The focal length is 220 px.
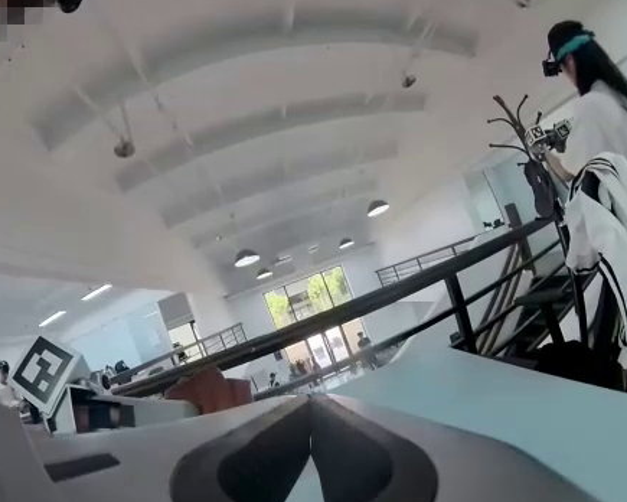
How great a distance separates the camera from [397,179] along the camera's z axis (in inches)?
226.39

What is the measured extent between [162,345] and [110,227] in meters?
3.10

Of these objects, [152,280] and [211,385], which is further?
[152,280]

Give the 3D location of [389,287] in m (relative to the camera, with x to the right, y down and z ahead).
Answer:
(0.336, 0.156, 0.917)

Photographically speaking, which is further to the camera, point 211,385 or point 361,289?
point 361,289

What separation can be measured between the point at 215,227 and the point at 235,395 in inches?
211.18

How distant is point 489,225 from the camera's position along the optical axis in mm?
3868

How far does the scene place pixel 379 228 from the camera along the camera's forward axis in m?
7.59

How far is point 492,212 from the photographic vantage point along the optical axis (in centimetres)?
408.0

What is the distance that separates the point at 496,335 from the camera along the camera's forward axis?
7.463 feet

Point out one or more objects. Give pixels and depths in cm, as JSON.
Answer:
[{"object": "cloth", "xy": [208, 393], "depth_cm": 18.9}]

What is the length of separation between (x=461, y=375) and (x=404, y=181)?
583.4 cm

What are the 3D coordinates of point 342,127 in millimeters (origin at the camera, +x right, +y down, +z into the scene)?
(535, -2321, 3899)

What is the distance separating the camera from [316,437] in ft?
0.28

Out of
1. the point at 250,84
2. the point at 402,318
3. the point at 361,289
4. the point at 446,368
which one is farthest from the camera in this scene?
the point at 361,289

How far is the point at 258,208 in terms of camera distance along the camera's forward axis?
5.10m

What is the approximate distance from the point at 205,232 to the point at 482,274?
5603 millimetres

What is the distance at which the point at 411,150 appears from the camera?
4857 mm
